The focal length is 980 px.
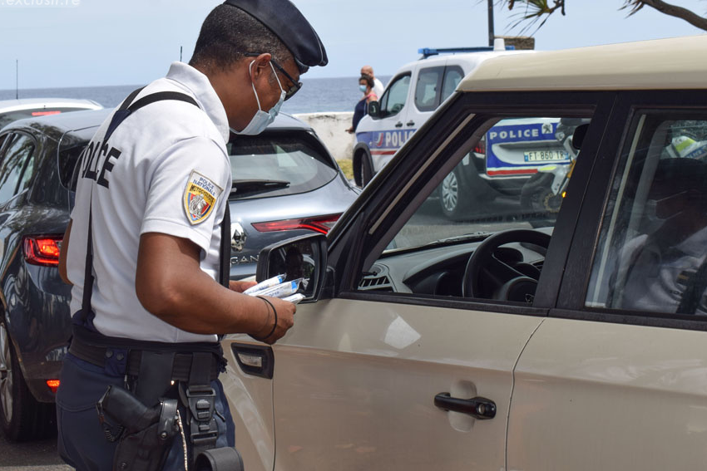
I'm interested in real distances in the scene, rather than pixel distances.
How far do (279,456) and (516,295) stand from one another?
829mm

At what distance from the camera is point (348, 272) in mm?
2582

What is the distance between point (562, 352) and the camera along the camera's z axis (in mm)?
2001

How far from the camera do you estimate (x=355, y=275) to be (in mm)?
2578

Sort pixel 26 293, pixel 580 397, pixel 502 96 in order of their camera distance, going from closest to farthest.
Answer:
1. pixel 580 397
2. pixel 502 96
3. pixel 26 293

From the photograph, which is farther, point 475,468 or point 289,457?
point 289,457

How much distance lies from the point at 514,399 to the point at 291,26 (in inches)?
40.9

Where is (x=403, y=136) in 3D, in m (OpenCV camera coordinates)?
(0.66, -1.30, 12.89)

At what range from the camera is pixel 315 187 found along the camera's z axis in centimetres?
570

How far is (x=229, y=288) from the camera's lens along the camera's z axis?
88.3 inches

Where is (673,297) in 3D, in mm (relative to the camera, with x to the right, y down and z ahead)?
(653, 127, 1997)

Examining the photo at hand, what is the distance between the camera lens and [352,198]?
576 cm

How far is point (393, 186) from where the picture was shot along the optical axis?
8.36ft

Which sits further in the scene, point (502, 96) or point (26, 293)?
point (26, 293)

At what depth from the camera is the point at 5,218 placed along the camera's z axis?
5149 millimetres

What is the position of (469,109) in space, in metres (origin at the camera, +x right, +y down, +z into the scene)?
(0.28, -0.31, 2.38)

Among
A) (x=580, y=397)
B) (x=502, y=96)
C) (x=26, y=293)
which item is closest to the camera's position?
(x=580, y=397)

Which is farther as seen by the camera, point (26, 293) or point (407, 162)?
point (26, 293)

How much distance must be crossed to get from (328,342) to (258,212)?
292 cm

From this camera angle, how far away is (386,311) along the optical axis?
242 centimetres

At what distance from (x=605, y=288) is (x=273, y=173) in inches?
147

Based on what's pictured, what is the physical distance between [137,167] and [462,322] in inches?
31.4

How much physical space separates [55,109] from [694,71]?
9.74 meters
